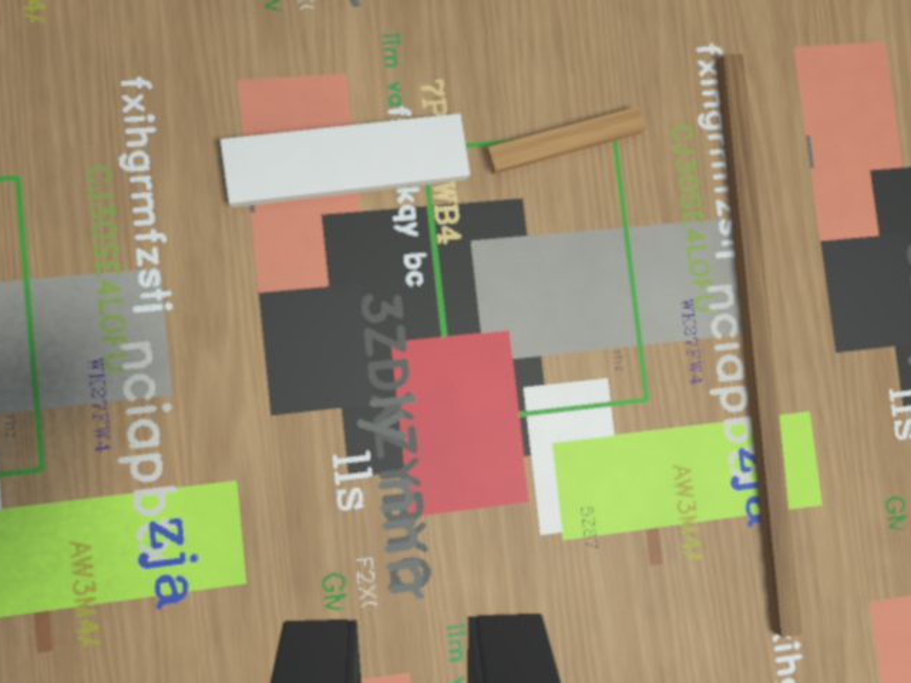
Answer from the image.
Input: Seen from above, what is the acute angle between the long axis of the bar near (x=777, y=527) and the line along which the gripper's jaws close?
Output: 87 degrees
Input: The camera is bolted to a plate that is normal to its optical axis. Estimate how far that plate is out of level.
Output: 11 degrees
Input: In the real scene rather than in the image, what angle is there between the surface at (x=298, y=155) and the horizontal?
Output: 0 degrees
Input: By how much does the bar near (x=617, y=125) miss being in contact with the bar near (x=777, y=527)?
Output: 3.5 centimeters
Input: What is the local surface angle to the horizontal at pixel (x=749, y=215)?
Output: 0 degrees
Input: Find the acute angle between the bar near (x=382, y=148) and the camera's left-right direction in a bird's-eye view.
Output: 9 degrees
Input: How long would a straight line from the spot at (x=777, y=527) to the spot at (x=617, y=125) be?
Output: 16.8 centimeters
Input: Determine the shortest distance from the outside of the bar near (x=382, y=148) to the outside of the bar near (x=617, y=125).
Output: 0.9 centimeters
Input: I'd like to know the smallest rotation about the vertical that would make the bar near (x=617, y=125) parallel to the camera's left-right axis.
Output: 17 degrees
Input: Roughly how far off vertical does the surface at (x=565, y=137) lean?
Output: 90 degrees
